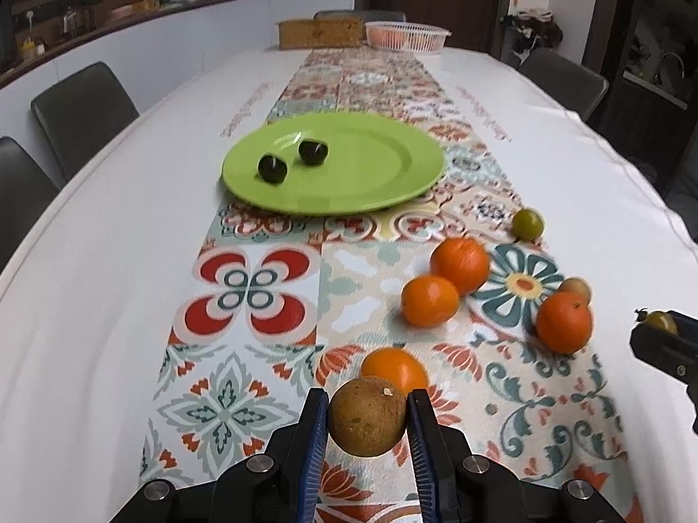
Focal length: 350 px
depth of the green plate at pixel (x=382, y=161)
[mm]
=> Depth: 332 mm.
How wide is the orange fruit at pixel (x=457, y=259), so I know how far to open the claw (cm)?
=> Somewhere near 3.8 cm.
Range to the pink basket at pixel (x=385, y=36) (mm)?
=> 788 mm, roughly.
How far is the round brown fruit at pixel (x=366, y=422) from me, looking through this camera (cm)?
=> About 10.6 cm.
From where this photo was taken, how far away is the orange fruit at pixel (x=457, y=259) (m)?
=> Close to 0.211 m.
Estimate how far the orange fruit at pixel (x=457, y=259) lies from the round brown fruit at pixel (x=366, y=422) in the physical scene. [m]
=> Roughly 0.137 m in a straight line.
